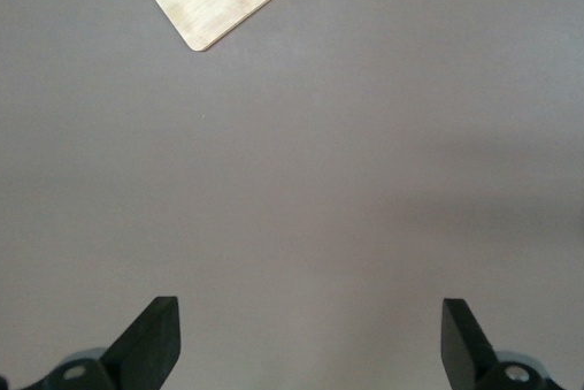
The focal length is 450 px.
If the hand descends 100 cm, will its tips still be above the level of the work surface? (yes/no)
no

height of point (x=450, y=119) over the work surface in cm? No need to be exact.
0 cm

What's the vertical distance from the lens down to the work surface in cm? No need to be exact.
63 cm

